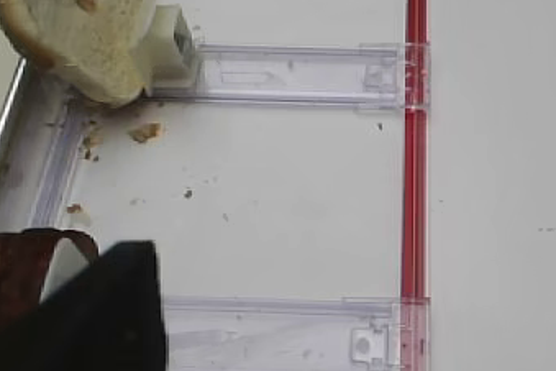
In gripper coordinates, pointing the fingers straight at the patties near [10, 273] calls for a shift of 0.131 metres to the left and 0.094 metres down.
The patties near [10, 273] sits 0.216 metres from the gripper's fingertips.
